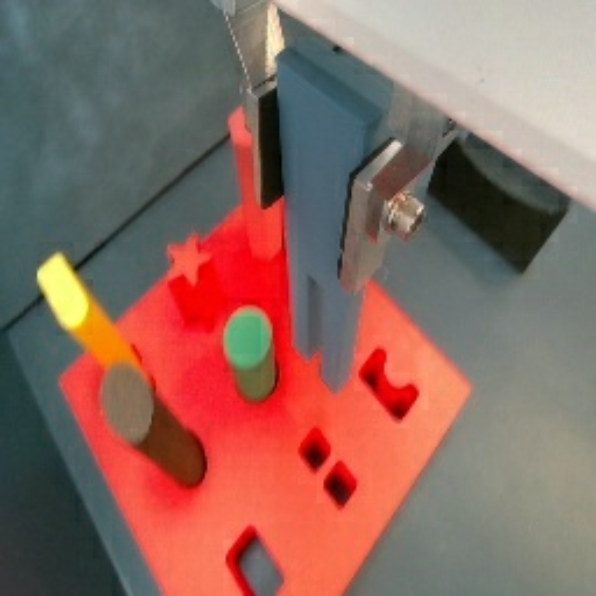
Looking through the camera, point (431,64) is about 6.9 centimetres away.
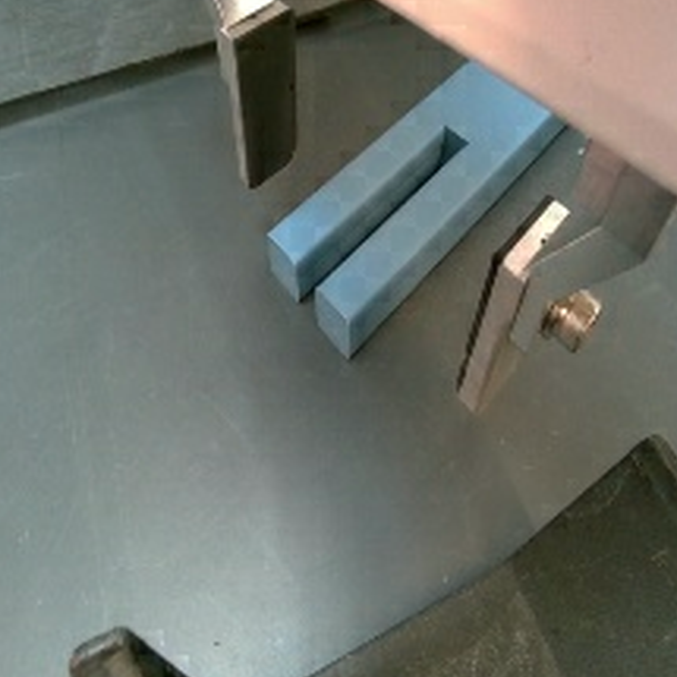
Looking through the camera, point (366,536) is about 13.4 centimetres away.
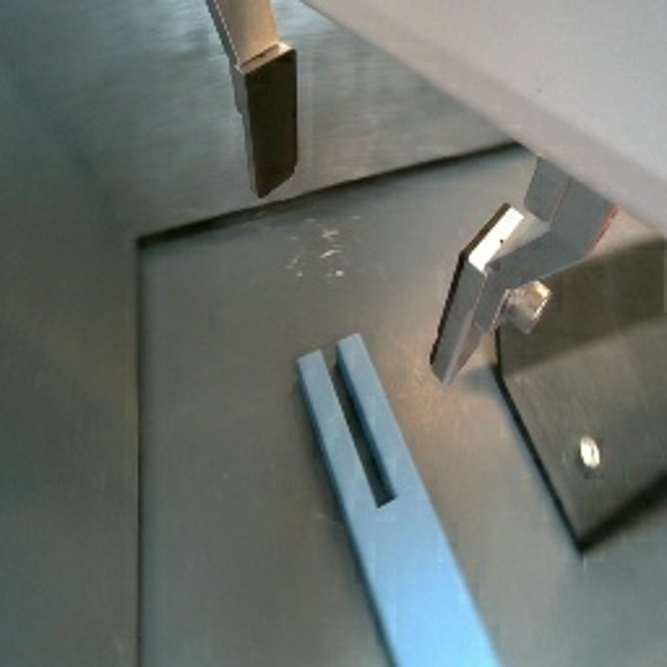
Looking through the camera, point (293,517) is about 20.8 centimetres away.
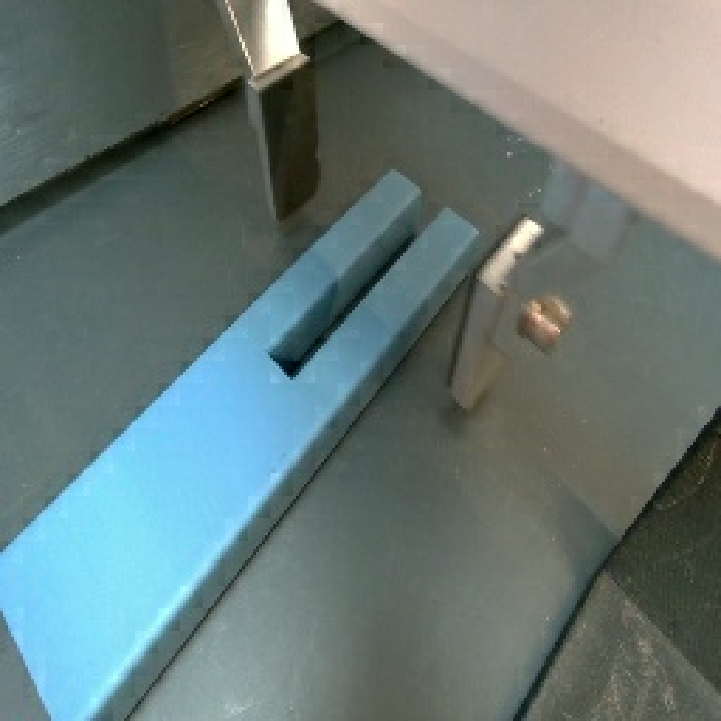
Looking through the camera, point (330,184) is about 18.4 centimetres away.
